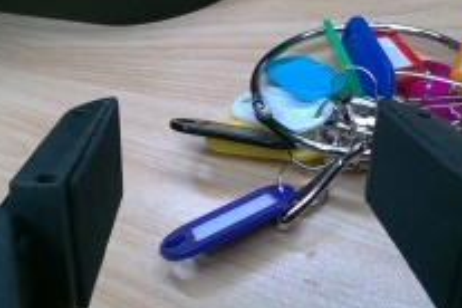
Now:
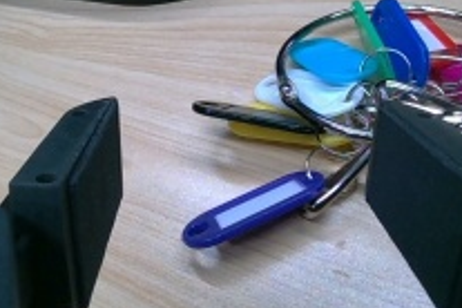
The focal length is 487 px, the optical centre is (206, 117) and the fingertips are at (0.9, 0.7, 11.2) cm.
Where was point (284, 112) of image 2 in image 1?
[258, 128]
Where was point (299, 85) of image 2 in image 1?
[272, 102]
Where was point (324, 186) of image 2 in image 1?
[295, 199]
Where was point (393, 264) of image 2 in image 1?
[361, 273]
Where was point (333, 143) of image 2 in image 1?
[304, 158]
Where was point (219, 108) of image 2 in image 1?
[196, 125]
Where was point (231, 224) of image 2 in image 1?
[206, 236]
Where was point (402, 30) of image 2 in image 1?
[370, 48]
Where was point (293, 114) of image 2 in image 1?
[266, 130]
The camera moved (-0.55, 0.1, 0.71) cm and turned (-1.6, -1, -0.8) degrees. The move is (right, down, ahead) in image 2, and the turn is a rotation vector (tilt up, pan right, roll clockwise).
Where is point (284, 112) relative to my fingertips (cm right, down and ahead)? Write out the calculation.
Same point in image 1: (258, 128)
Lens distortion: small, but there's too little parallax to triangulate reliably
Estimated depth ≈ 17.8 cm
Right of the camera = (x - centre x) · depth / focal length = (284 - 206) · 17.8 / 487 = 2.9 cm
Down from the camera = (y - centre y) · depth / focal length = (112 - 117) · 17.8 / 487 = -0.2 cm
From the fingertips = (right, down, depth) - fingertips = (2.9, -0.2, 17.8) - (0.9, 0.7, 11.2) = (2.0, -0.9, 6.6) cm
If I closed now, would that point be between the fingertips? no
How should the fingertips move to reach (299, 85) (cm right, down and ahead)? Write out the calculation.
Same point in image 1: (272, 102)
Lens distortion: small
Corrected for the turn = (272, 102) rotated by (1.6, 1, 0.8) degrees = (281, 89)
Parallax in x = 281 - 299 = -18 px
Pixels from centre = 281 - 206 = 75 px
Depth = (focal length · move right - pixels from centre · move ahead) / parallax = (487 · (-0.55) - 75 · 0.71) / (-18) = (-267.85 - 53.25) / (-18) = -321.1 / (-18) = 17.8 cm
Right of the camera = (x - centre x) · depth / focal length = (299 - 206) · 17.8 / 487 = 3.4 cm
Down from the camera = (y - centre y) · depth / focal length = (85 - 117) · 17.8 / 487 = -1.2 cm
From the fingertips = (right, down, depth) - fingertips = (3.4, -1.2, 17.8) - (0.9, 0.7, 11.2) = (2.5, -1.9, 6.6) cm
If I closed now, would that point be between the fingertips? no
